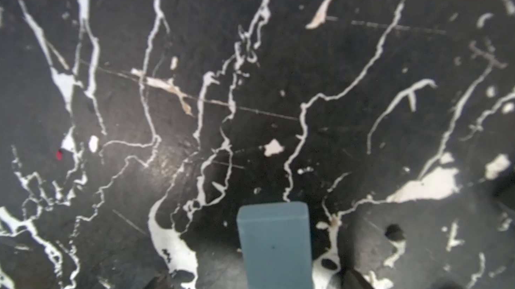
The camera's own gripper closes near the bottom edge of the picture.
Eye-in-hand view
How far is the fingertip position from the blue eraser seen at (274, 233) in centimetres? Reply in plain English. 2.9 centimetres in a straight line.
